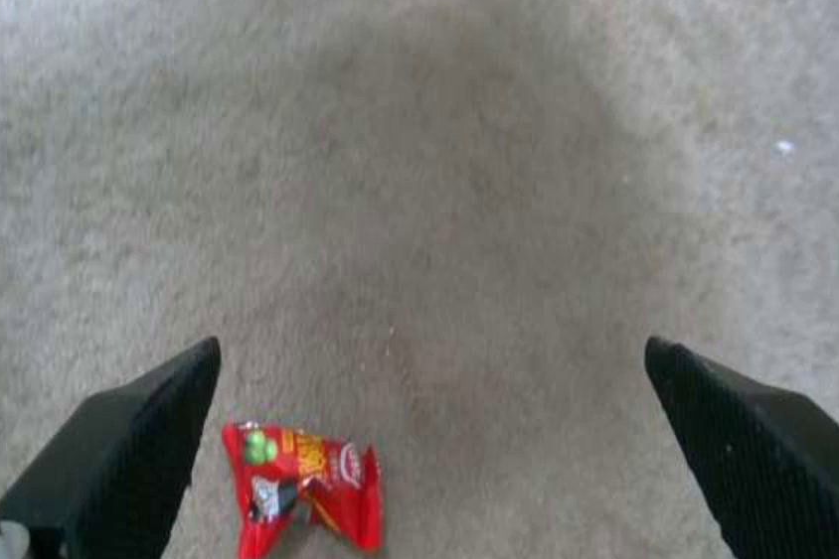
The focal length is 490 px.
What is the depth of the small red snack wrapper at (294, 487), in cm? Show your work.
Actual span ≈ 6.3 cm
Opposite edges: (236, 492), (378, 481)
Span in pixels = √((378 − 236)² + (492 − 481)²) = 142 px
Depth = focal length × actual span ÷ span in pixels = 490 × 6.3 ÷ 142 = 21.7 cm
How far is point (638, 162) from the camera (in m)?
0.274
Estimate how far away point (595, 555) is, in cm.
21.6
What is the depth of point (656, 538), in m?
0.215
